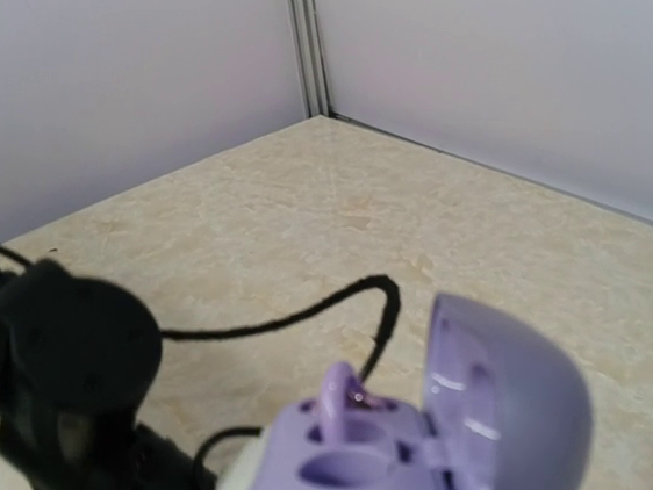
The distance from the camera to the point at (239,311) is 0.539 metres.
The camera is separated from the point at (646,445) by 0.348 metres.
Measured from the camera, the closer of the point at (461,29) and the point at (318,294) is the point at (318,294).
From the camera's viewpoint, the farther of the point at (553,160) and the point at (451,381) is the point at (553,160).
The estimated distance from the point at (553,160) to the point at (646,445) is 0.412 metres.
From the look of it, the point at (519,143) is 0.713 metres from the camera.
